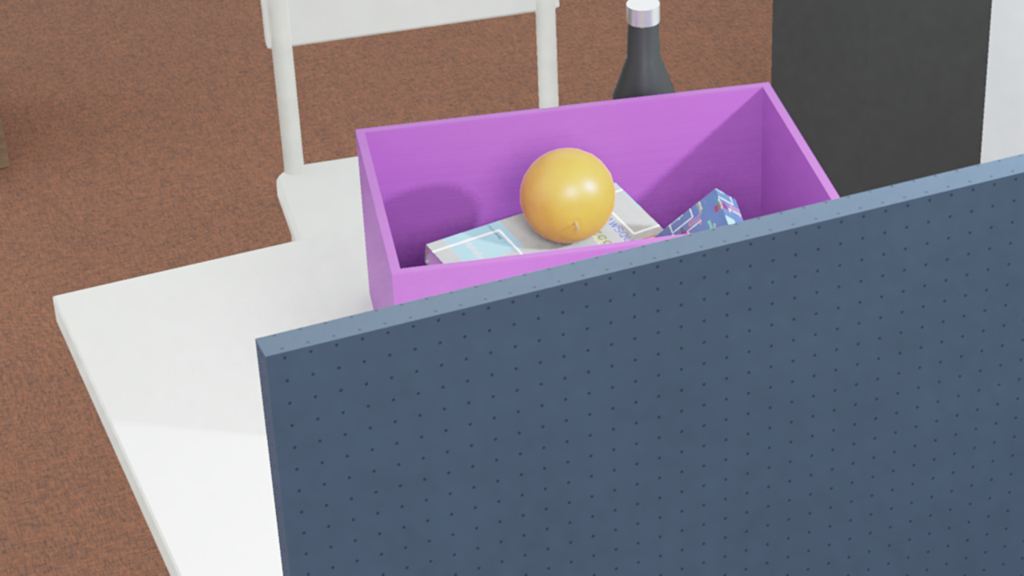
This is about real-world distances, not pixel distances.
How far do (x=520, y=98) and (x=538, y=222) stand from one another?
8.383 feet

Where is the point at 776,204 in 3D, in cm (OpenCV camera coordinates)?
(24.1, -7.6, 210.9)

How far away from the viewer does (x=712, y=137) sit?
2123 mm

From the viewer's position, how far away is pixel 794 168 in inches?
79.92

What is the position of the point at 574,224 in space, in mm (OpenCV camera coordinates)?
(53, -54, 1980)

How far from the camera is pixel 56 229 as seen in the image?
4150mm

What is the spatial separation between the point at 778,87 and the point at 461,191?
2.18 metres

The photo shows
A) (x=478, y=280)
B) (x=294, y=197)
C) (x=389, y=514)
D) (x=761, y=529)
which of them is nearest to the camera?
(x=389, y=514)

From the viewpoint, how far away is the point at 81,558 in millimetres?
3316

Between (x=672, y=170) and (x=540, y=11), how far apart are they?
118.8cm

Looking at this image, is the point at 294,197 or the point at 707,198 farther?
the point at 294,197

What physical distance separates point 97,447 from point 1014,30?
1.71m

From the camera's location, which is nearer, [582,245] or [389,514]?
[389,514]

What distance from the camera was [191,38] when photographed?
4.83m

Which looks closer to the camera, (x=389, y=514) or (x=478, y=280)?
(x=389, y=514)

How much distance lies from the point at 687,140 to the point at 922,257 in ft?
2.51

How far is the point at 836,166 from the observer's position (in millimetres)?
4055

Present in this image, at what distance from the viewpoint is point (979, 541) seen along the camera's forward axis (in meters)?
1.50

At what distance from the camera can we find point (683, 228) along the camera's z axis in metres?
1.99

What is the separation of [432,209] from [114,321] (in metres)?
0.31

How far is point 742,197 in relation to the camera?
216.1 cm

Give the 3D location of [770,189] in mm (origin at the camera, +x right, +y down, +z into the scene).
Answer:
(237, -91, 2126)

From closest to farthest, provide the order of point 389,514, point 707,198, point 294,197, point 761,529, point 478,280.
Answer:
point 389,514, point 761,529, point 478,280, point 707,198, point 294,197
